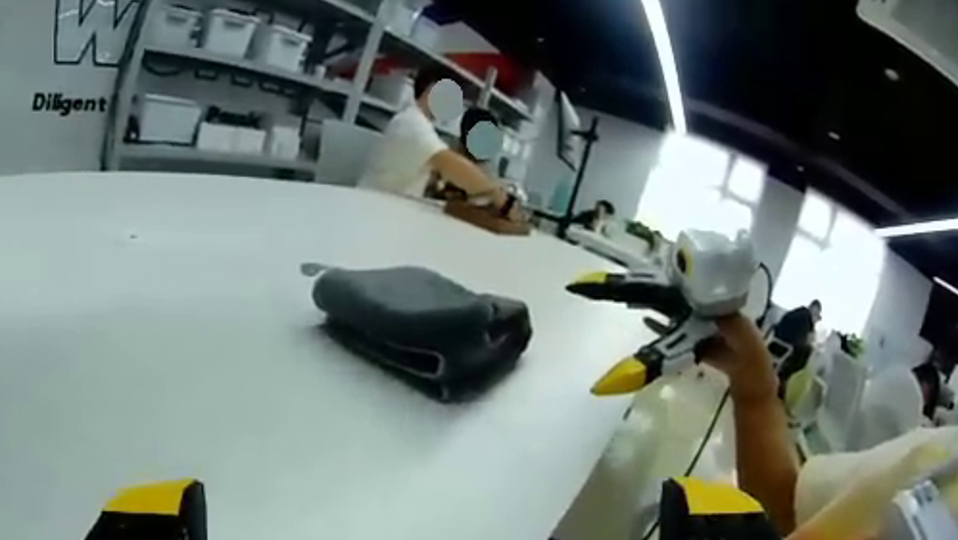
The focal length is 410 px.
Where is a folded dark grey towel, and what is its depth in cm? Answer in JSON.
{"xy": [421, 321], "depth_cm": 33.8}
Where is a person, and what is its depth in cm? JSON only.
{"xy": [421, 145], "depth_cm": 165.1}
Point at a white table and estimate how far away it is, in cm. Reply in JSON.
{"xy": [96, 346], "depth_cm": 24.9}
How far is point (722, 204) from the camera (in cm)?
471.9
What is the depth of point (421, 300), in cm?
36.1
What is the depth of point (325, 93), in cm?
287.4
